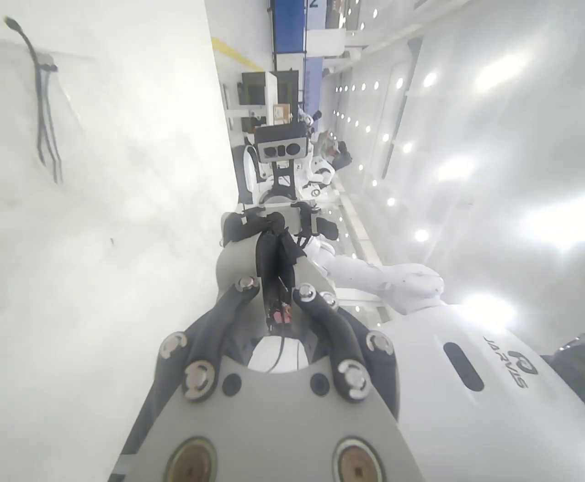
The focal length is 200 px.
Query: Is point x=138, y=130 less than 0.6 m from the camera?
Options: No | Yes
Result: Yes
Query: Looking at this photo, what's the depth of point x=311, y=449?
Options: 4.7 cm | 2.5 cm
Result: 4.7 cm
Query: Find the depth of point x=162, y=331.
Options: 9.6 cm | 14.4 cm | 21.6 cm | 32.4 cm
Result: 32.4 cm
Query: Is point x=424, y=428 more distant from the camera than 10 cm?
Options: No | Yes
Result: Yes
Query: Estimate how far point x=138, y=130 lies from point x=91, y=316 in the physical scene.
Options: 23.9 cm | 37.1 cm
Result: 23.9 cm
